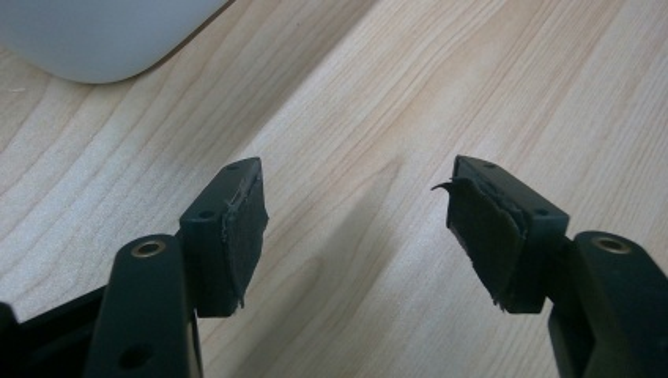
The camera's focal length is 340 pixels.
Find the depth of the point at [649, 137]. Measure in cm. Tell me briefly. The camera sees the point at [649, 137] at a depth of 15.7 centimeters.
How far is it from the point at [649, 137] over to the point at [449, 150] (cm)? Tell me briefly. The distance from the point at [649, 137] to the point at [449, 150] is 10.0 centimeters.
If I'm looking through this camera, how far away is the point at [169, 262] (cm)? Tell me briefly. The point at [169, 262] sits 6.7 centimeters from the camera.
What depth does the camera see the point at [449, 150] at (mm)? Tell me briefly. Along the camera's viewing axis, the point at [449, 150] is 141 millimeters out.
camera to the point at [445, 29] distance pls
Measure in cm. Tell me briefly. The range from the camera to the point at [445, 29] is 15.4 centimeters.
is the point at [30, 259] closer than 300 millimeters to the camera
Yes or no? Yes
